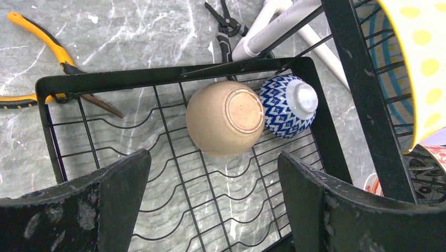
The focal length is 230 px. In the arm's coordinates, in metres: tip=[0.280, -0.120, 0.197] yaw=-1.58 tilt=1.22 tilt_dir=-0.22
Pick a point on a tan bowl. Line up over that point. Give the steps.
Tan bowl: at (225, 117)
Going straight down, the gripper lands at: (149, 173)
Offset right in the picture ≈ 0.064 m
Offset up in the picture ≈ 0.064 m
Picture right, in the arm's axes = (cos(yaw), sin(yaw)) = (cos(-1.58), sin(-1.58)) = (-0.009, -1.000)
Picture up, in the arm's axes = (-sin(yaw), cos(yaw)) = (1.000, -0.009)
Move = offset right · picture right + offset up · picture up = 0.064 · (-0.009, -1.000) + 0.064 · (1.000, -0.009) = (0.063, -0.065) m
Target = tip + move = (0.280, -0.120) + (0.063, -0.065) = (0.343, -0.185) m
Length of the move = √(0.063² + (-0.065)²) = 0.091 m
Lined up before moving (within 0.02 m)? 0.091 ≥ 0.02, so no
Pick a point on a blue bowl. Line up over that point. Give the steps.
Blue bowl: at (288, 105)
Going straight down, the gripper lands at: (149, 173)
Offset right in the picture ≈ 0.186 m
Offset up in the picture ≈ 0.109 m
Picture right, in the arm's axes = (cos(yaw), sin(yaw)) = (cos(-1.58), sin(-1.58)) = (-0.009, -1.000)
Picture up, in the arm's axes = (-sin(yaw), cos(yaw)) = (1.000, -0.009)
Move = offset right · picture right + offset up · picture up = 0.186 · (-0.009, -1.000) + 0.109 · (1.000, -0.009) = (0.107, -0.187) m
Target = tip + move = (0.280, -0.120) + (0.107, -0.187) = (0.387, -0.307) m
Length of the move = √(0.107² + (-0.187)²) = 0.215 m
Lined up before moving (within 0.02 m)? 0.215 ≥ 0.02, so no
